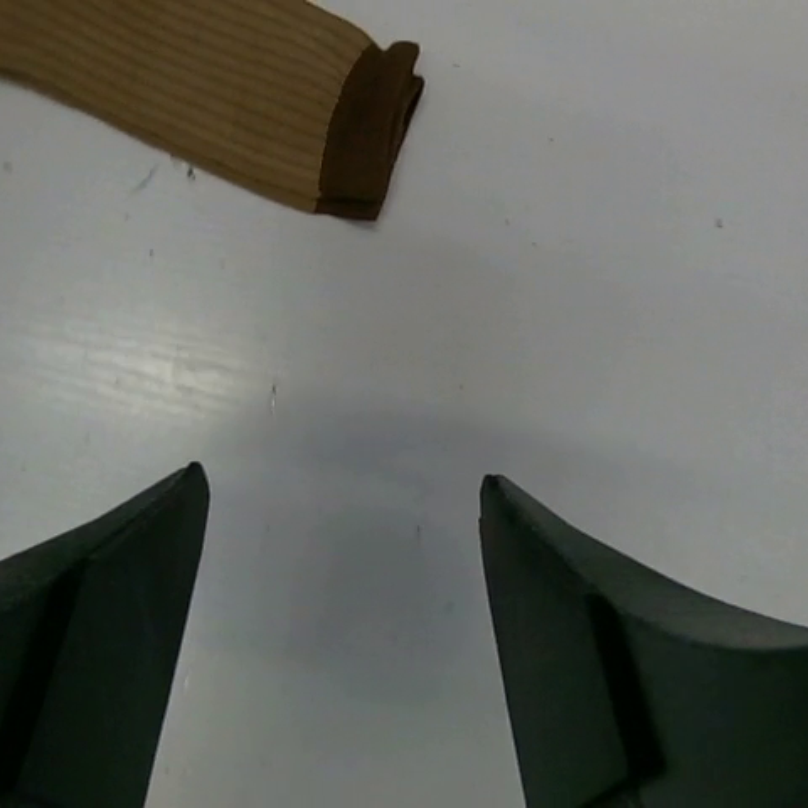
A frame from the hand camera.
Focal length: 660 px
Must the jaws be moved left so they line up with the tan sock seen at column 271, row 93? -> yes
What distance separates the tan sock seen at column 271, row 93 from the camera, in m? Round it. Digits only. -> 0.26
